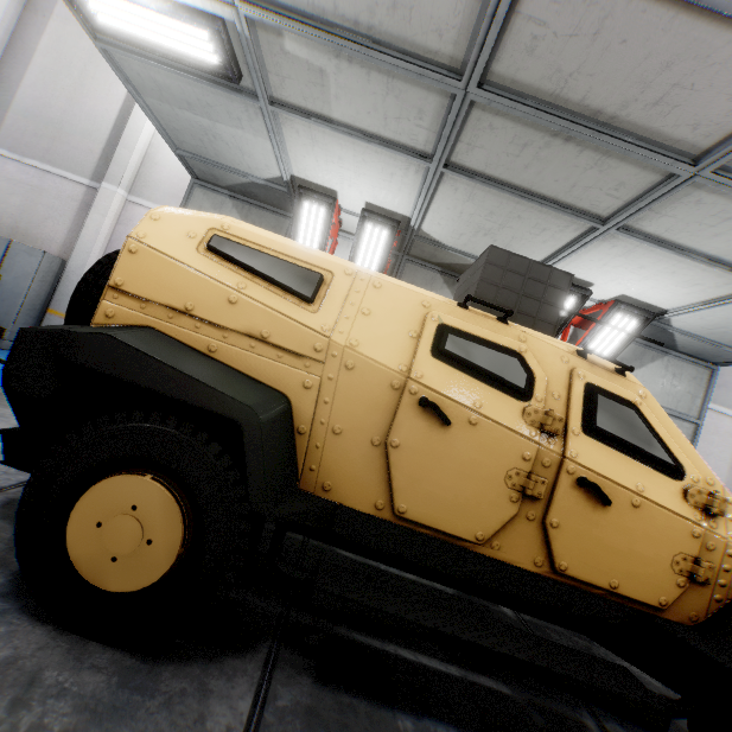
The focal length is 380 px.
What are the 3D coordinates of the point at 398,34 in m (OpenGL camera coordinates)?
(0.24, 2.53, -2.92)

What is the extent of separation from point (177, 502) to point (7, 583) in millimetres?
970

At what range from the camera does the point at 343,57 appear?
3283 millimetres

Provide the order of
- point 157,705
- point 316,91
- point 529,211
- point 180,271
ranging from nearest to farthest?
point 157,705 → point 180,271 → point 316,91 → point 529,211

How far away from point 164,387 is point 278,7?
328cm

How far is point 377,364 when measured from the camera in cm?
199

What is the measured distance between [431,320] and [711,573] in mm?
1930

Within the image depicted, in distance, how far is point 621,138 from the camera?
310cm

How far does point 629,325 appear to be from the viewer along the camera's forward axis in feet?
19.2

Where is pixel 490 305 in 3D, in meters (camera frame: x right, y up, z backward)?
(0.71, 0.35, -2.19)

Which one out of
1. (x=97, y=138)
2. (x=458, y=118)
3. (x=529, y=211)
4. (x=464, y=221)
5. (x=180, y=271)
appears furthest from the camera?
(x=97, y=138)

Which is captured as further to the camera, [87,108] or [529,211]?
[87,108]

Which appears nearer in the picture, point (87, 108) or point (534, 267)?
point (534, 267)

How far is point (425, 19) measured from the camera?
2741 mm

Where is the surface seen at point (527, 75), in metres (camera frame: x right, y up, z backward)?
(1.21, 2.19, -2.89)

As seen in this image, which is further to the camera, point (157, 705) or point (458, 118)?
point (458, 118)

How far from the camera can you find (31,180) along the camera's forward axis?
8562 millimetres

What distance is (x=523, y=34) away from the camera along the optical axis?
262 cm

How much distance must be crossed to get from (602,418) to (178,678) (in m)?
2.35

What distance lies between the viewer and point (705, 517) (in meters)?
2.03

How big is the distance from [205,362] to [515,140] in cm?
343

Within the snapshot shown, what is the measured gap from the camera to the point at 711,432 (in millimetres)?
8880

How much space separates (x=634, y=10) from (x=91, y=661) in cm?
432
